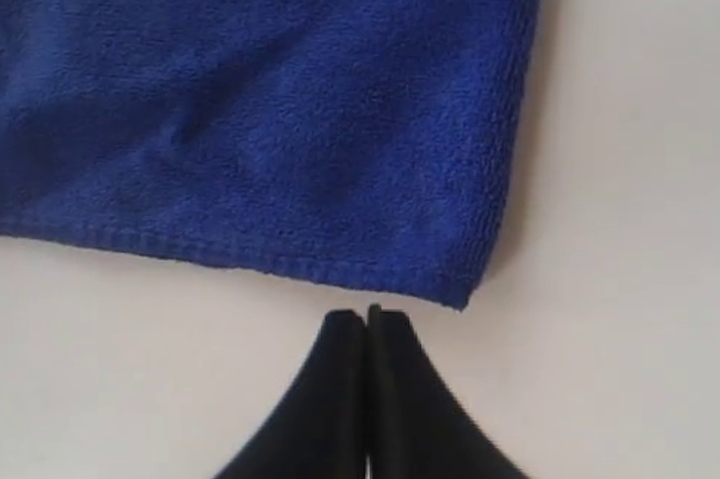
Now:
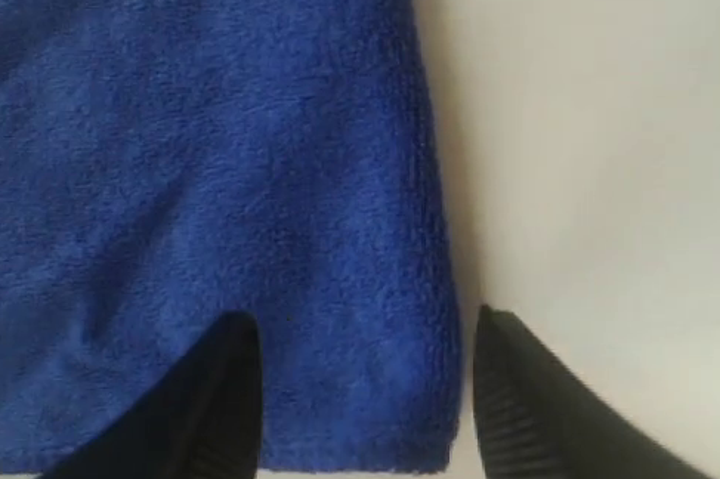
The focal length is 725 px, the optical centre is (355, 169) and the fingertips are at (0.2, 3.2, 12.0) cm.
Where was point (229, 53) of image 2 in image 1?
out of view
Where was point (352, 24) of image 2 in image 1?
out of view
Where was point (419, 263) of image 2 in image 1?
[490, 142]
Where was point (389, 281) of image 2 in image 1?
[460, 151]
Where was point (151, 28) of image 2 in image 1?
out of view
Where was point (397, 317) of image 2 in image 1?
[457, 182]
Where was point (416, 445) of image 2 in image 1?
[450, 281]
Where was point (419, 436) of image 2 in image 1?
[454, 274]
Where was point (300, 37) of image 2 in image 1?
out of view
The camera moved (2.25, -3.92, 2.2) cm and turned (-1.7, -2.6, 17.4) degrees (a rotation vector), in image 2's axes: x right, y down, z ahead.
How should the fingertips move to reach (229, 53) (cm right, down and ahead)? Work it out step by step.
In image 1: out of view, so can't triangulate
Depth by eye ≈ 15.5 cm
Right of the camera = (x - centre x) × depth / focal length = (229 - 355) × 15.5 / 725 = -2.7 cm
Down from the camera = (y - centre y) × depth / focal length = (53 - 169) × 15.5 / 725 = -2.5 cm
From the fingertips = (right, down, depth) - fingertips = (-2.7, -2.5, 15.5) - (0.2, 3.2, 12.0) = (-2.9, -5.7, 3.5) cm
Would the fingertips close on that exact spot? no
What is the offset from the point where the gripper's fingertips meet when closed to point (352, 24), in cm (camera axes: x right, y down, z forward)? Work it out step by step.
In image 1: out of view, so can't triangulate
Depth by eye ≈ 14.5 cm
Right of the camera = (x - centre x) × depth / focal length = (352 - 355) × 14.5 / 725 = -0.1 cm
Down from the camera = (y - centre y) × depth / focal length = (24 - 169) × 14.5 / 725 = -2.9 cm
From the fingertips = (right, down, depth) - fingertips = (-0.1, -2.9, 14.5) - (0.2, 3.2, 12.0) = (-0.3, -6.1, 2.5) cm
Would the fingertips close on that exact spot? no
